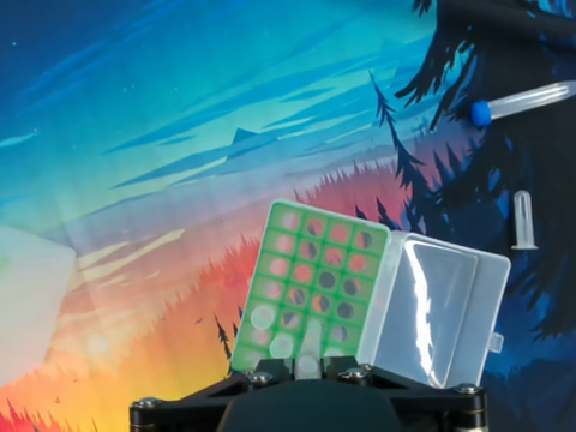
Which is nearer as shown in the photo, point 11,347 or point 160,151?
point 11,347

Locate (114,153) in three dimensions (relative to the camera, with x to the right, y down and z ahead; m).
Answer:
(-0.168, -0.061, 0.536)

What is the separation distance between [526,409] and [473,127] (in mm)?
263

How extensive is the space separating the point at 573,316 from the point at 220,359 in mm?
330

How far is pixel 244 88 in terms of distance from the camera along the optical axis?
521mm

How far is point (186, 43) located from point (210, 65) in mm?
31

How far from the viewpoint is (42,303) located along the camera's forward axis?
1.646 feet

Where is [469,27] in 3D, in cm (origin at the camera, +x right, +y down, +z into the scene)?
(16.6, -17.3, 49.2)

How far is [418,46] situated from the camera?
19.70 inches

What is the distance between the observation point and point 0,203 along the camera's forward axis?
54.9cm

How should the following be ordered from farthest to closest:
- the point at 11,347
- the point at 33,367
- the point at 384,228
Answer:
1. the point at 33,367
2. the point at 11,347
3. the point at 384,228

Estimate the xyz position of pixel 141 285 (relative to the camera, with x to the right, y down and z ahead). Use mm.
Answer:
(-142, 67, 532)

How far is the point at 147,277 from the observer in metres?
0.531

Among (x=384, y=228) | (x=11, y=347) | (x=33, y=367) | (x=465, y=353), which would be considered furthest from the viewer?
(x=33, y=367)

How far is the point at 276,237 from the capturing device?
38.1 cm

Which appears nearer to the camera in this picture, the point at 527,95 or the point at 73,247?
the point at 527,95

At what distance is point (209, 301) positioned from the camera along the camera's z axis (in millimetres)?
523

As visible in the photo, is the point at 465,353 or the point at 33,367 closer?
the point at 465,353

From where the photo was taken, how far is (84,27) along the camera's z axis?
0.541 metres

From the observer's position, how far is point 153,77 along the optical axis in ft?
1.747

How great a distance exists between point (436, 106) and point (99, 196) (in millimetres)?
333

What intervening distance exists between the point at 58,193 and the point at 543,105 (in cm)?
46.5

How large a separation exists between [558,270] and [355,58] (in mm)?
270
